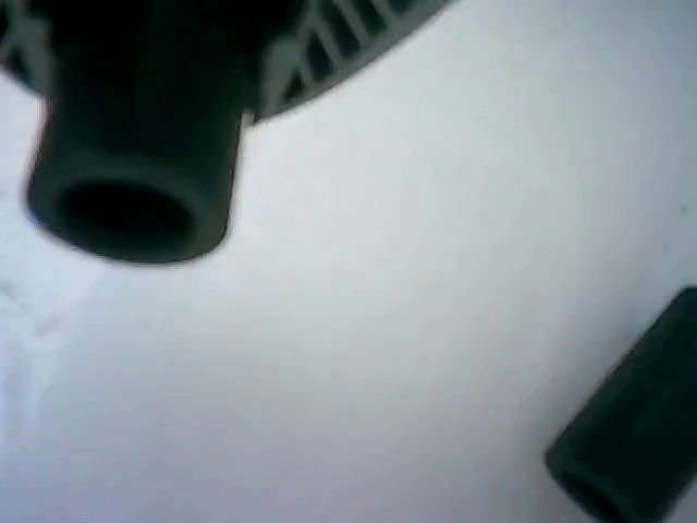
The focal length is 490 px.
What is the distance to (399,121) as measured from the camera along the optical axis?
18.2 cm

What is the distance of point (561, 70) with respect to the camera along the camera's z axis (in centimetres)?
18.2

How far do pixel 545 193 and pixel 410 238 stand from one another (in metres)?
0.055

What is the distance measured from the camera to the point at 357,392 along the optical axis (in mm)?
202

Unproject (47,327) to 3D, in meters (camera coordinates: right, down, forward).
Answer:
(-0.119, 0.025, 0.188)

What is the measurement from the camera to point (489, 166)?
0.187m

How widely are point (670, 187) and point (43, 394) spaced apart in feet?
0.850

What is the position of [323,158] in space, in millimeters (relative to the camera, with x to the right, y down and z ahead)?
(-13, -39, 183)

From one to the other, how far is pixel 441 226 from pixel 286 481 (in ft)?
0.407

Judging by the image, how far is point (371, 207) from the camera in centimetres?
18.8

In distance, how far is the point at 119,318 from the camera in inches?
7.46

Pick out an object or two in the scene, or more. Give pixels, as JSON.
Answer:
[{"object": "matte black cylindrical sleeve", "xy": [136, 163]}]

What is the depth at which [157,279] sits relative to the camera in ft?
0.615

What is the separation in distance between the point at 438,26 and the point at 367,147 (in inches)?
1.93

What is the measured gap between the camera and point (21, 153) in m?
0.175
